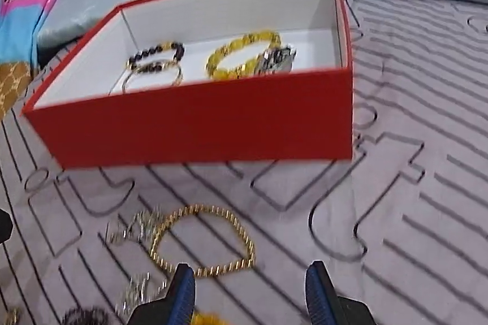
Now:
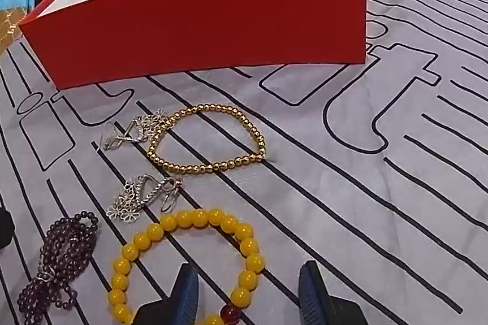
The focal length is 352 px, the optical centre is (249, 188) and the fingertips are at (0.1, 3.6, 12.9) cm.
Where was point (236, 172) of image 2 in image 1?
[228, 278]
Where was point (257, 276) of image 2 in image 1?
out of view
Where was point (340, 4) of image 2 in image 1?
[326, 109]
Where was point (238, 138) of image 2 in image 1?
[231, 242]
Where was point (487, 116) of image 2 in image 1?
[466, 212]
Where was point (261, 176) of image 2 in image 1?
[251, 283]
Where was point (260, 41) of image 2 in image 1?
[251, 142]
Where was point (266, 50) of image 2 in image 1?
[258, 147]
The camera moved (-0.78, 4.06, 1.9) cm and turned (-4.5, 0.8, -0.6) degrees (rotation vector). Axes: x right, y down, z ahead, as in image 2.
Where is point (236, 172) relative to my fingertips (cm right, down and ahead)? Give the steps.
Same point in image 1: (228, 278)
Lens distortion: small
Without the rotation = (228, 278) rotated by (4.5, -0.8, 0.6) degrees = (223, 249)
Shift in y = 249 - 172 = 77 px
Pixels from centre = 249 - 188 = 61 px
Depth = (focal length · move down - pixels from centre · move ahead) / shift = (352 · 4.06 - 61 · 1.9) / 77 = (1429.12 - 115.9) / 77 = 1313.22 / 77 = 17.1 cm
Right of the camera = (x - centre x) · depth / focal length = (236 - 249) · 17.1 / 352 = -0.6 cm
Down from the camera = (y - centre y) · depth / focal length = (172 - 188) · 17.1 / 352 = -0.8 cm
Offset = (right, down, depth) - fingertips = (-0.6, -0.8, 17.1) - (0.1, 3.6, 12.9) = (-0.7, -4.4, 4.2) cm
Is that point where the fingertips would close? no
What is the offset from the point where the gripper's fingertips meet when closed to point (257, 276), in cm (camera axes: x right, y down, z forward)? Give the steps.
Same point in image 1: out of view, so can't triangulate
Estimated depth ≈ 13.3 cm
Right of the camera = (x - centre x) · depth / focal length = (257 - 249) · 13.3 / 352 = 0.3 cm
Down from the camera = (y - centre y) · depth / focal length = (276 - 188) · 13.3 / 352 = 3.3 cm
Offset = (right, down, depth) - fingertips = (0.3, 3.3, 13.3) - (0.1, 3.6, 12.9) = (0.2, -0.3, 0.4) cm
Is that point where the fingertips would close? yes
